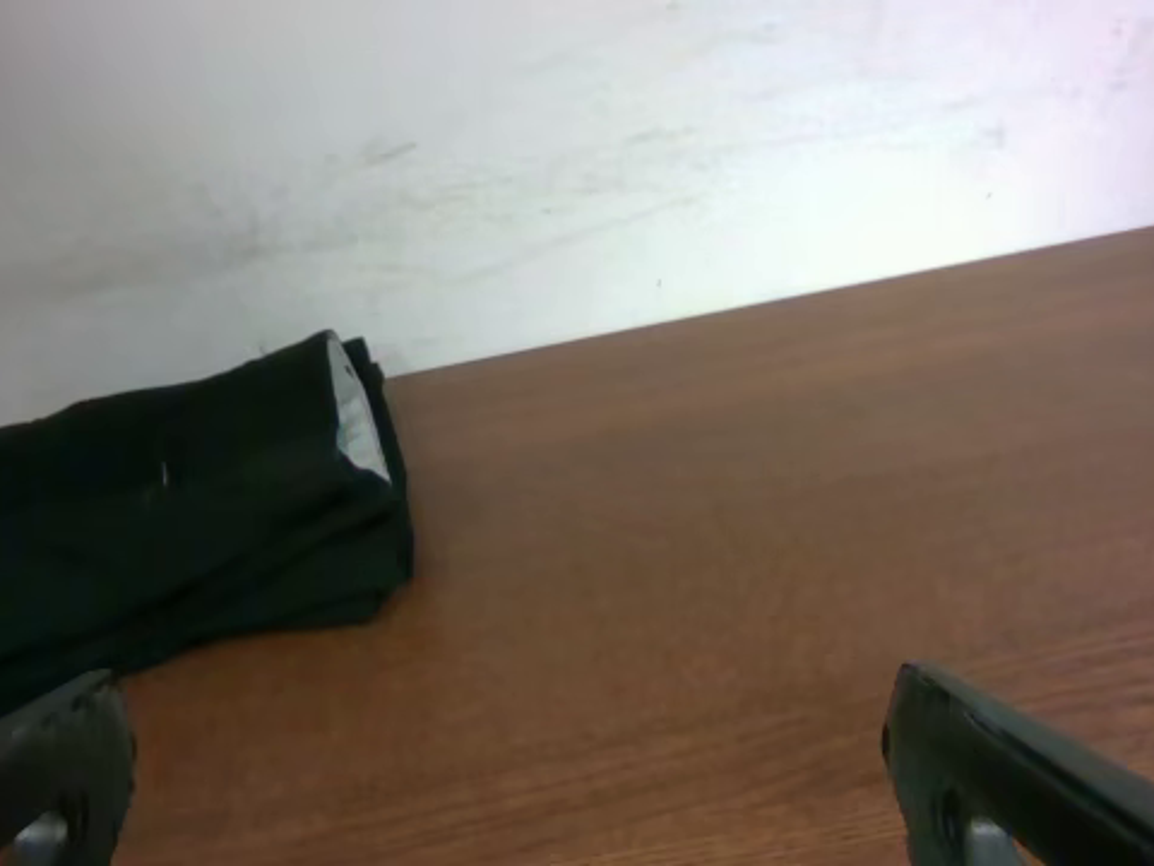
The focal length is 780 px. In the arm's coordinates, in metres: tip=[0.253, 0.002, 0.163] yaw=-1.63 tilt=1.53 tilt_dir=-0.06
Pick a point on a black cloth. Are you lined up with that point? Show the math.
Black cloth: pixel (162, 520)
Going straight down, the gripper lands: below the image
Error right in the image ~ -0.206 m
Error up in the image ~ 0.265 m
Image right, in the arm's axes = (cos(yaw), sin(yaw)) = (cos(-1.63), sin(-1.63)) = (-0.059, -0.998)
Image up, in the arm's axes = (-sin(yaw), cos(yaw)) = (0.998, -0.059)
Move = error right * image right + error up * image up = -0.206 * (-0.059, -0.998) + 0.265 * (0.998, -0.059) = (0.277, 0.190) m
New position = tip + move = (0.253, 0.002) + (0.277, 0.190) = (0.530, 0.192) m
Distance to move = sqrt(0.277**2 + 0.190**2) = 0.336 m
Lined up (within 0.02 m)? 0.336 >= 0.02, so no
